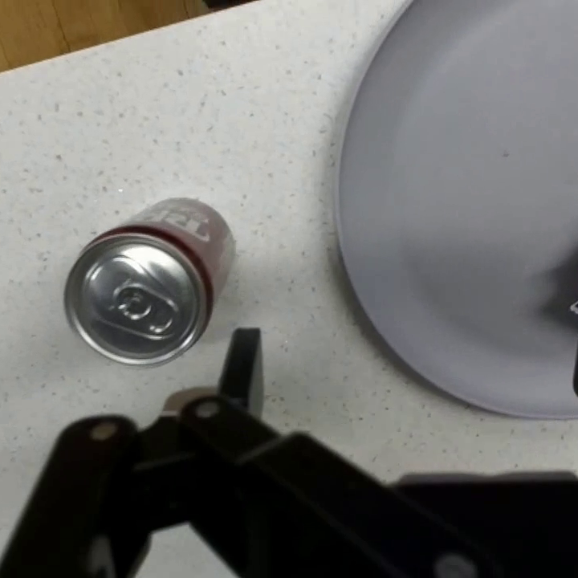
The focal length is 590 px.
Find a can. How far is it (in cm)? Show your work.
Location: (148, 274)
Opposite edges: (83, 249), (213, 304)
Apparent size = √((213 − 83)² + (304 − 249)²) = 141 px
Actual size ≈ 5.2 cm
Distance from the camera = focal length × actual size ÷ apparent size = 590 × 5.2 ÷ 141 = 21.8 cm
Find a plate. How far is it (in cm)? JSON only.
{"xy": [516, 95], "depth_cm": 30.6}
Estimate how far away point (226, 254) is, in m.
0.286
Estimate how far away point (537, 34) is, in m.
0.299
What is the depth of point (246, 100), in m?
0.306
